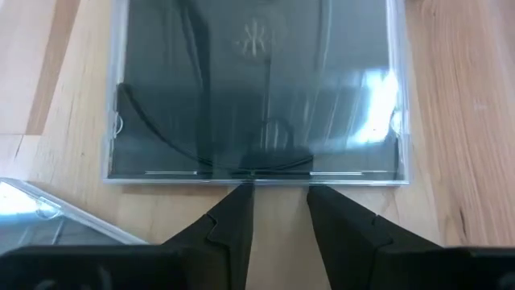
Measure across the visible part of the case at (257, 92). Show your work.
Actual span ≈ 13.3 cm
Opposite edges: (107, 92), (406, 92)
Apparent span = 406 - 107 = 299 px
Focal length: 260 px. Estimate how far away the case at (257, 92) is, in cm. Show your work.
Distance from the camera = focal length · actual span / apparent span = 260 · 13.3 / 299 = 11.6 cm
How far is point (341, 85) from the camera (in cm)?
11.8
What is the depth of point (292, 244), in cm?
10.2
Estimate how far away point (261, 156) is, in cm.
11.5
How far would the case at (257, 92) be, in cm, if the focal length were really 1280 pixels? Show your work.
Distance from the camera = focal length · actual span / apparent span = 1280 · 13.3 / 299 = 56.9 cm
